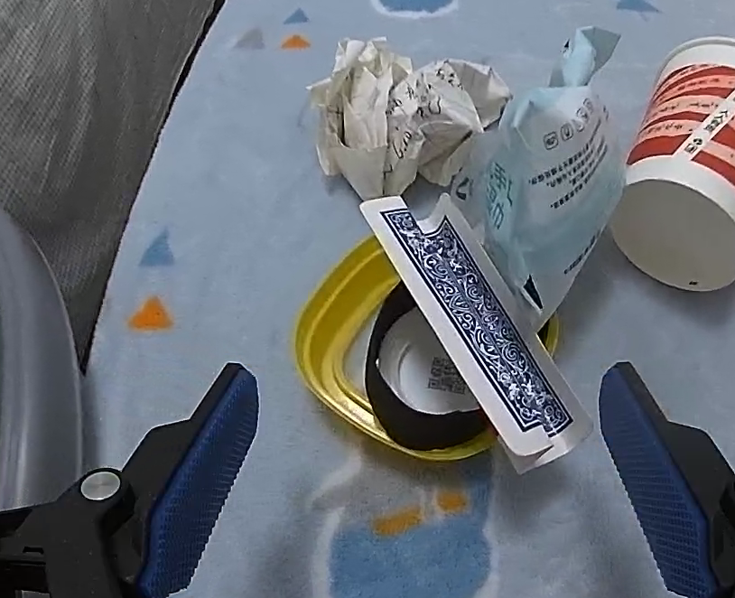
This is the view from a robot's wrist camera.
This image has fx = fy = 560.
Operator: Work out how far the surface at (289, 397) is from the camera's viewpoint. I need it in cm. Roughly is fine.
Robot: Estimated at 17 cm.
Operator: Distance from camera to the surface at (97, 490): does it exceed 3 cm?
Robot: Yes
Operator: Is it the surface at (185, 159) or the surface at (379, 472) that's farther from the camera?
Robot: I think the surface at (185, 159).
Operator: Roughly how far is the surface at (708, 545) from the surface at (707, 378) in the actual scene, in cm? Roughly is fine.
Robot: Somewhere around 12 cm.
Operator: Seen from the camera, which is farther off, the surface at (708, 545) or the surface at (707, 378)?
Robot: Farther: the surface at (707, 378)
